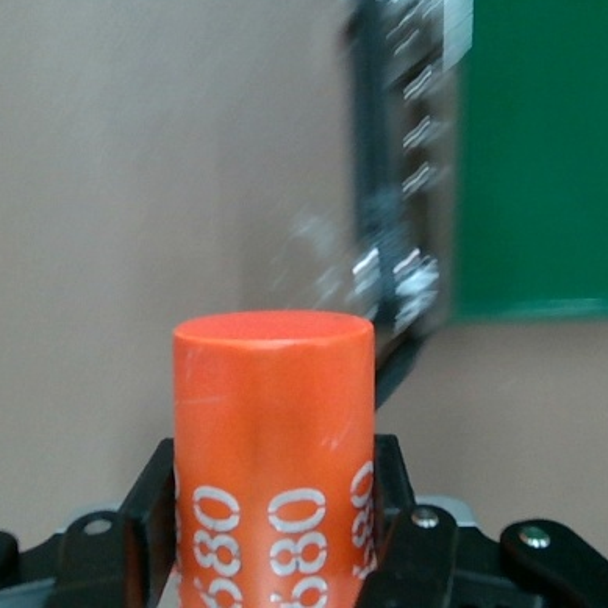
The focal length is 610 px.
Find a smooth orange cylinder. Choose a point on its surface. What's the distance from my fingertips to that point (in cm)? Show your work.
Where the fingertips would meet: pixel (279, 468), depth ≈ 16.4 cm
Smooth orange cylinder: pixel (272, 385), depth ≈ 11.5 cm
Forward = object depth - fingertip depth = 11.5 - 16.4 = -4.9 cm
Right of the fingertips ≈ 0.2 cm
Down from the fingertips ≈ -3.5 cm
Distance = √(forward² + right² + down²) = √((-4.9)² + 0.2² + (-3.5)²) = 6.0 cm
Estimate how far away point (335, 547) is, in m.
0.120
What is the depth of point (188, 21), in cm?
23.5
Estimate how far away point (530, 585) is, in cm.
9.9
